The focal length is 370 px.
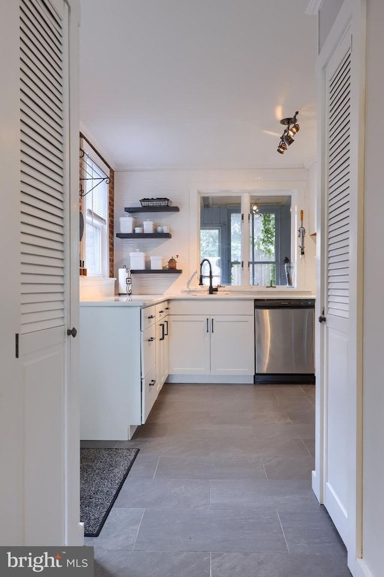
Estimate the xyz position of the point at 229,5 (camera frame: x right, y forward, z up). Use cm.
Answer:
(21, 204, 155)

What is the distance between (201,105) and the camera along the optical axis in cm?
313

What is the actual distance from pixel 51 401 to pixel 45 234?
53 cm

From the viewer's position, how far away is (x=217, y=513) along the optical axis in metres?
1.76

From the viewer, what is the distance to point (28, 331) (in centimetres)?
105

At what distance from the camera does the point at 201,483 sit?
2.04 metres

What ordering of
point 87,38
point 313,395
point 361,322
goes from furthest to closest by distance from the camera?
1. point 313,395
2. point 87,38
3. point 361,322

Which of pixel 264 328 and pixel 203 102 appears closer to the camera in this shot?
pixel 203 102

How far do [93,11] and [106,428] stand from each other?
8.44 ft

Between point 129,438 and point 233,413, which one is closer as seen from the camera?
point 129,438

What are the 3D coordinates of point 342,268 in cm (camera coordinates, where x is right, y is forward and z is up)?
(64, 158, 9)

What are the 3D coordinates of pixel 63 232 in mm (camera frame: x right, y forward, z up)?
(-446, 1300, 194)

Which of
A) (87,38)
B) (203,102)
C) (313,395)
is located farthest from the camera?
(313,395)

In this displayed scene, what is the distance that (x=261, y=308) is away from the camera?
4145mm

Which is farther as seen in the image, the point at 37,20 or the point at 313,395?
the point at 313,395

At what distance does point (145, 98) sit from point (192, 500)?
288cm

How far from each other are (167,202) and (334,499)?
3754 millimetres

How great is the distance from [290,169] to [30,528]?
15.3 ft

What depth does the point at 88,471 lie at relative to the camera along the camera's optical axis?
2.17m

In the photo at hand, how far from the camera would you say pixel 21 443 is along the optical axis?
991mm

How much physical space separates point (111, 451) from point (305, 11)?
2.87m

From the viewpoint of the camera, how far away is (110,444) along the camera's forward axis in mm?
2572

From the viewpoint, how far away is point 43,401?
1.13 metres
